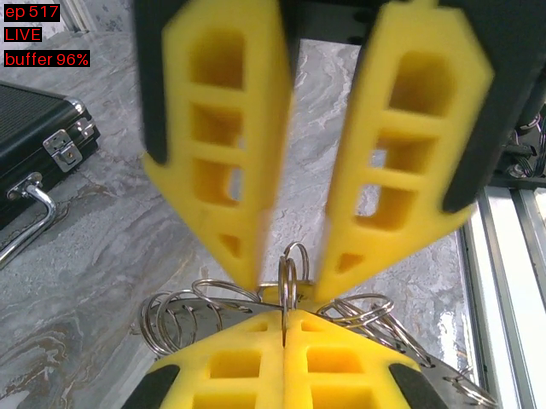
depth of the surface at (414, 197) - 65 mm
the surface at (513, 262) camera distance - 258 mm
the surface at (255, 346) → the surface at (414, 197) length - 45 mm
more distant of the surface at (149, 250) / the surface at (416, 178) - the surface at (149, 250)
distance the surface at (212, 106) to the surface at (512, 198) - 326 mm
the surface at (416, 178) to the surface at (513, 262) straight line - 256 mm
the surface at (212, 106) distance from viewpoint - 63 mm
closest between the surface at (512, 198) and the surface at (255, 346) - the surface at (255, 346)
